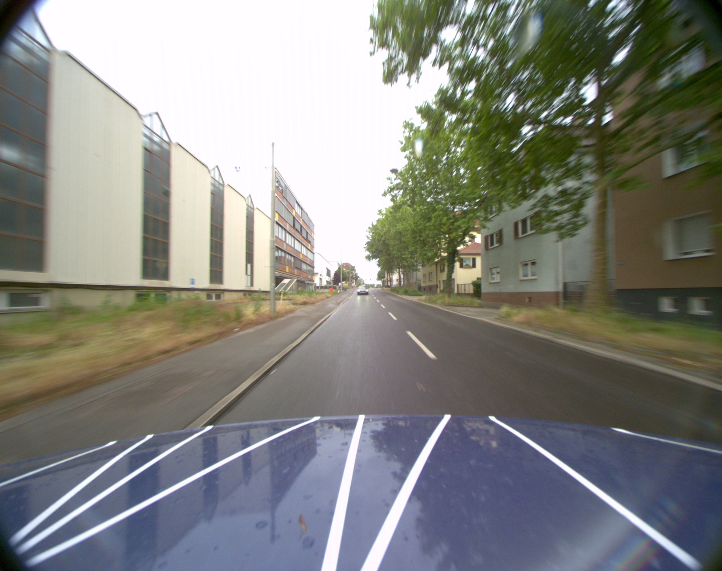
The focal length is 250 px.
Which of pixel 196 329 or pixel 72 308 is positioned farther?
pixel 72 308

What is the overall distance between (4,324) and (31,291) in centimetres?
124

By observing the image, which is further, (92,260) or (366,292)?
(366,292)

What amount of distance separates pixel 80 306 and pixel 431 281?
135 ft

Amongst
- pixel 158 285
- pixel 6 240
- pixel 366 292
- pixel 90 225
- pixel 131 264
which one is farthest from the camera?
pixel 366 292

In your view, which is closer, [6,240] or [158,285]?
[6,240]

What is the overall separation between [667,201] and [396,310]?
1238 centimetres

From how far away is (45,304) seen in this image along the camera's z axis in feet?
30.8

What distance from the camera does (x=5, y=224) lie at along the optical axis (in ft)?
27.0

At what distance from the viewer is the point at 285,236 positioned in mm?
38141

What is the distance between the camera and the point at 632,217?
35.6 ft

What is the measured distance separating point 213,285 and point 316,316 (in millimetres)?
11186

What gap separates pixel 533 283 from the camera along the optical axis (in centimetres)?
1741

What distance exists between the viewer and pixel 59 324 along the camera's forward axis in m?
9.06

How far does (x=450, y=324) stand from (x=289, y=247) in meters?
33.3

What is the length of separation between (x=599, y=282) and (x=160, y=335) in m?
11.3

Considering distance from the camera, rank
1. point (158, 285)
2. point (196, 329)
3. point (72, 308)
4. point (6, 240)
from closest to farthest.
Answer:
point (196, 329) → point (6, 240) → point (72, 308) → point (158, 285)

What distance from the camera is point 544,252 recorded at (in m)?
16.3

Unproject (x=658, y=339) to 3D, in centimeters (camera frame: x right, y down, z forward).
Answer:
(659, 113, 564)

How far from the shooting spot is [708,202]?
8.42 meters

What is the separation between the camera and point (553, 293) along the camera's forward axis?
15.6 metres

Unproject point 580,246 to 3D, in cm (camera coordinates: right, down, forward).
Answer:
(1316, -250, 1533)

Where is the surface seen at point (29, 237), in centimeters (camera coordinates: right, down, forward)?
(-1161, -177, 883)
